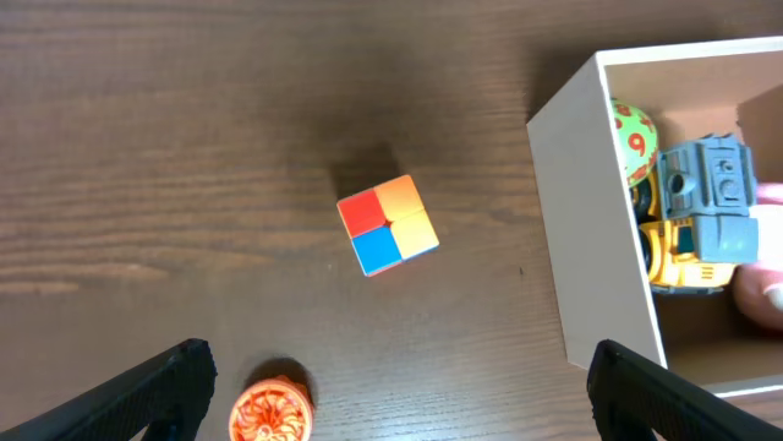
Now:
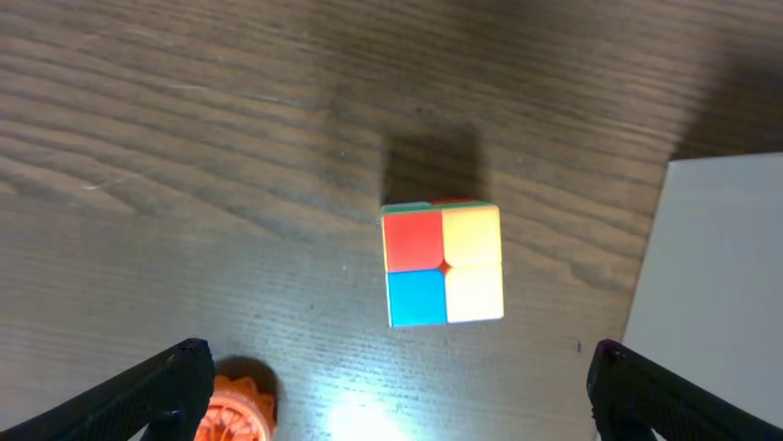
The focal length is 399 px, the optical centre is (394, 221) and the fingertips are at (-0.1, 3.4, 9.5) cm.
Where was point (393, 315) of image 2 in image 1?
[365, 266]
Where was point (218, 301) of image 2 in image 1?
[245, 320]
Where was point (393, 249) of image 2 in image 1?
[351, 222]
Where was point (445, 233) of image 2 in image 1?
[381, 201]
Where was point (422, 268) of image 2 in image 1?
[374, 229]
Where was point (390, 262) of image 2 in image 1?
[351, 231]
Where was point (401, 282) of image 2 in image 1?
[363, 241]
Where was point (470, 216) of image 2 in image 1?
[394, 186]
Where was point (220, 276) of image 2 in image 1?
[242, 300]
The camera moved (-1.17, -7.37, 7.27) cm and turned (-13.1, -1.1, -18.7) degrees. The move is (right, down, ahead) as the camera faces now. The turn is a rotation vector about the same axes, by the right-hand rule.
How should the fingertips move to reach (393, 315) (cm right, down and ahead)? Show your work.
Same point in image 1: (365, 266)
Lens distortion: small
Without the rotation = (365, 266) rotated by (13.1, 1.1, 18.7) degrees = (374, 166)
Parallax in y = 166 - 315 = -149 px
Pixels from centre = 166 - 221 = -55 px
Depth = (focal length * move down - pixels from centre * move ahead) / parallax = (399 * (-7.37) - (-55) * 7.27) / (-149) = (-2940.63 - (-399.85)) / (-149) = -2540.78 / (-149) = 17.1 cm
Right of the camera = (x - centre x) * depth / focal length = (393 - 394) * 17.1 / 399 = 0.0 cm
Down from the camera = (y - centre y) * depth / focal length = (315 - 221) * 17.1 / 399 = 4.0 cm
From the fingertips = (right, down, depth) - fingertips = (0.0, 4.0, 17.1) - (-0.1, 3.4, 9.5) = (0.1, 0.6, 7.6) cm
Between the fingers? no
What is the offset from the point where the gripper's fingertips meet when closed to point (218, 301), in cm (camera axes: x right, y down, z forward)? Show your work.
Same point in image 1: (245, 320)
Lens distortion: small
Without the rotation = (245, 320) rotated by (13.1, 1.1, 18.7) degrees = (247, 178)
Parallax in y = 178 - 301 = -123 px
Pixels from centre = 178 - 221 = -43 px
Depth = (focal length * move down - pixels from centre * move ahead) / parallax = (399 * (-7.37) - (-43) * 7.27) / (-123) = (-2940.63 - (-312.61)) / (-123) = -2628.02 / (-123) = 21.4 cm
Right of the camera = (x - centre x) * depth / focal length = (218 - 394) * 21.4 / 399 = -9.4 cm
Down from the camera = (y - centre y) * depth / focal length = (301 - 221) * 21.4 / 399 = 4.3 cm
From the fingertips = (right, down, depth) - fingertips = (-9.4, 4.3, 21.4) - (-0.1, 3.4, 9.5) = (-9.3, 0.9, 11.9) cm
Between the fingers? no
